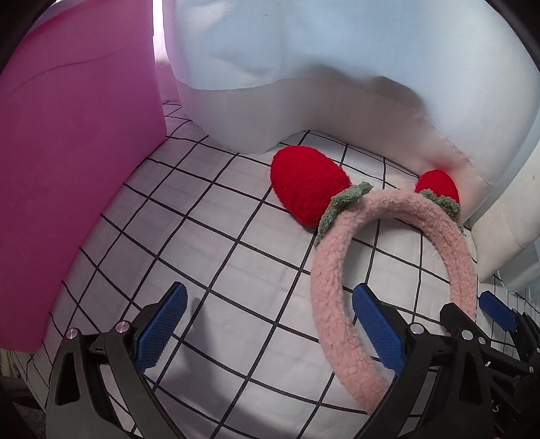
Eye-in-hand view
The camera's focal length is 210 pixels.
Operator: Along the viewing direction, how far away is the point at (189, 110), in centimetres? Format: JSON
Robot: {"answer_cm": 19.2}
Operator: Please report the distance between the lens and the point at (207, 288). Use centimetres. Format: JSON
Robot: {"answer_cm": 12.4}
Operator: Length of the straight line joining the point at (207, 288) and the point at (189, 110), in centimetres? Format: JSON
Robot: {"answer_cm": 18.7}
Operator: Say how much deeper the point at (122, 166) sits than the point at (110, 304). Use centimetres. Format: JSON
Robot: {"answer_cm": 4.2}
